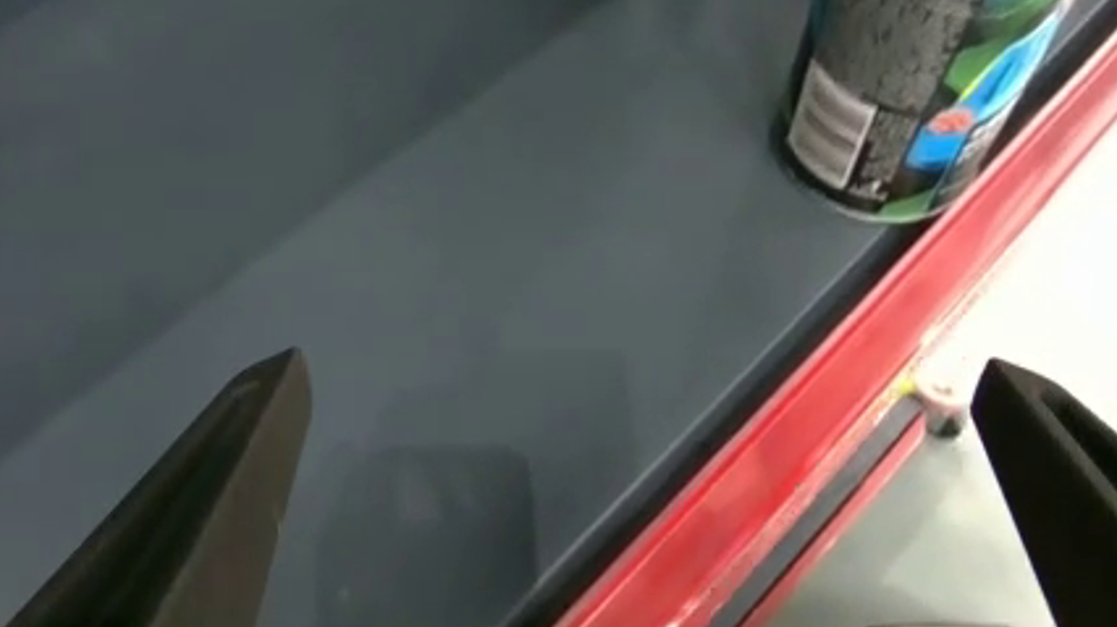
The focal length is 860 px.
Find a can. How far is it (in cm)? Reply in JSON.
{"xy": [937, 6], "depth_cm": 20.5}
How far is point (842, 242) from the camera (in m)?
0.269
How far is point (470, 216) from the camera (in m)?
0.276
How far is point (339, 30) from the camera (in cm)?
31.2
